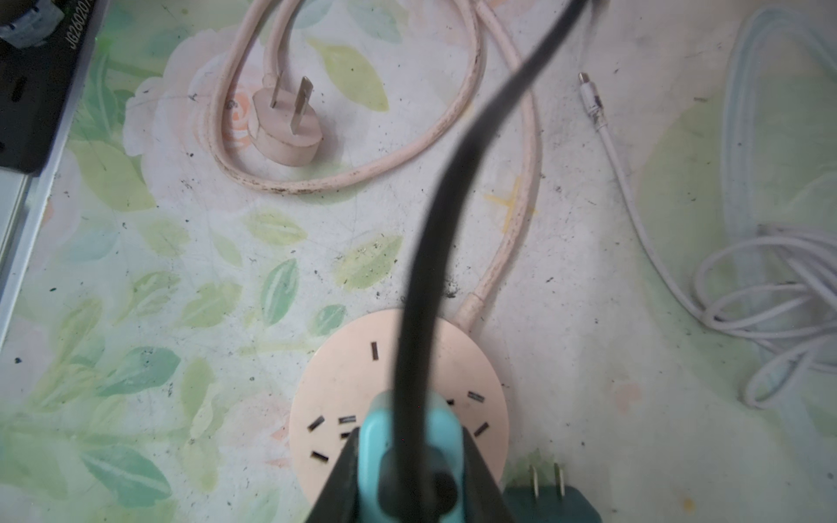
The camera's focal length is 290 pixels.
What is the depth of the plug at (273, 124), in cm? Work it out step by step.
Real size ≈ 3.6 cm
Edge pixels: (248, 130), (316, 116)
Apparent size = sqrt((316 - 248)^2 + (130 - 116)^2) = 69 px
Distance from the camera = focal length * real size / apparent size = 290 * 3.6 / 69 = 15.1 cm
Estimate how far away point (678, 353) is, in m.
0.163
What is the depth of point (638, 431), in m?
0.159
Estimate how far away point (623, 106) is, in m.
0.177
